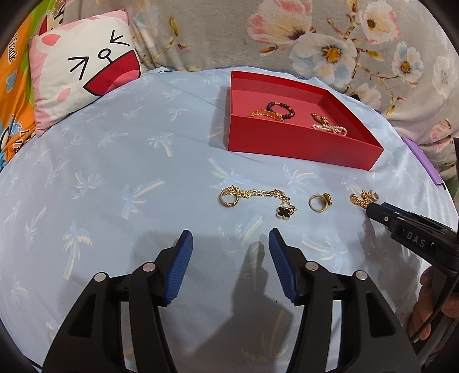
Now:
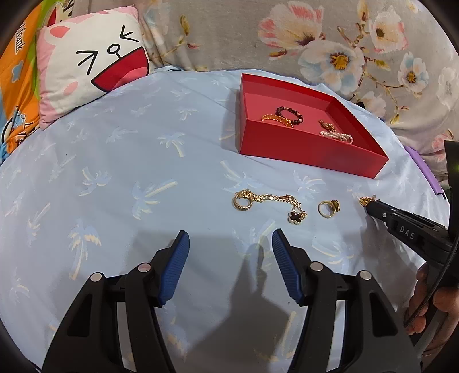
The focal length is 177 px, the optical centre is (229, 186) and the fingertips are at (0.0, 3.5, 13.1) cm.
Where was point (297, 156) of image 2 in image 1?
[288, 150]
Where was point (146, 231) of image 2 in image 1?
[134, 231]
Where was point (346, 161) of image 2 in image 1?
[339, 154]
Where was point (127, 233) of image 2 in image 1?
[117, 233]
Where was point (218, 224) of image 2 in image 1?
[203, 222]
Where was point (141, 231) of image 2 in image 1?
[130, 230]
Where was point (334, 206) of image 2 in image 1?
[326, 200]
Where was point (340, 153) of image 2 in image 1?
[333, 145]
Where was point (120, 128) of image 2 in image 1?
[111, 131]
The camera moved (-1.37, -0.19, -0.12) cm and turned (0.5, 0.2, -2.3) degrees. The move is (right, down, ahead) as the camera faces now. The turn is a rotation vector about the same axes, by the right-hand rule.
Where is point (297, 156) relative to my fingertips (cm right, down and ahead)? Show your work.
Same point in image 1: (288, 150)
Lens distortion: small
Without the rotation = (288, 150) rotated by (-0.5, -0.2, 2.3) degrees = (289, 154)
Disparity in x = 289 - 297 = -8 px, too small to triangulate
Depth by eye ≈ 21.1 cm
Right of the camera ≈ 8.7 cm
Down from the camera ≈ -3.8 cm
From the fingertips = (right, down, depth) - fingertips = (8.7, -3.8, 21.1) - (0.0, 3.5, 13.1) = (8.7, -7.3, 8.0) cm
Between the fingers? no
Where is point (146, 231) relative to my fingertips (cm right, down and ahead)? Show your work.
Same point in image 1: (134, 231)
Lens distortion: too large to triangulate
Depth by eye ≈ 13.1 cm
Right of the camera ≈ -6.9 cm
Down from the camera ≈ 3.7 cm
From the fingertips = (right, down, depth) - fingertips = (-6.9, 3.7, 13.1) - (0.0, 3.5, 13.1) = (-6.9, 0.2, 0.0) cm
Between the fingers? no
